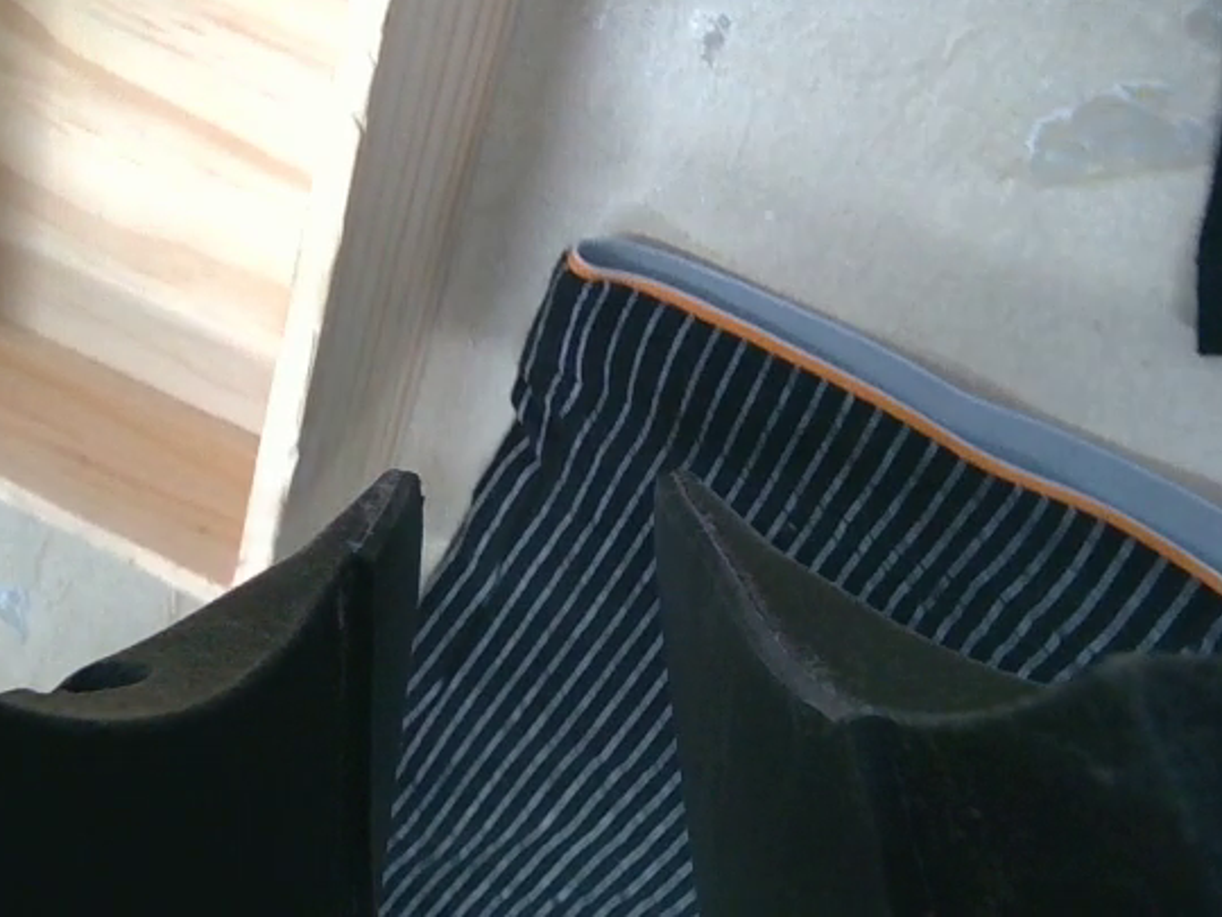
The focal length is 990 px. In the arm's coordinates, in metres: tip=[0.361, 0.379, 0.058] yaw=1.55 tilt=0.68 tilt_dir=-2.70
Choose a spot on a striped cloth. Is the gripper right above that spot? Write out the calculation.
Striped cloth: at (539, 782)
Spot straight below the gripper: (611, 413)
Gap right in the picture ≈ -0.015 m
Gap up in the picture ≈ -0.088 m
Picture right, in the arm's axes = (cos(yaw), sin(yaw)) = (cos(1.55), sin(1.55)) = (0.021, 1.000)
Picture up, in the arm's axes = (-sin(yaw), cos(yaw)) = (-1.000, 0.021)
Move = gap right * picture right + gap up * picture up = -0.015 * (0.021, 1.000) + (-0.088) * (-1.000, 0.021) = (0.088, -0.017) m
New position = tip + move = (0.361, 0.379) + (0.088, -0.017) = (0.449, 0.362) m
Distance to move = sqrt(0.088^2 + (-0.017)^2) = 0.090 m
Lined up (within 0.02 m)? 0.090 >= 0.02, so no
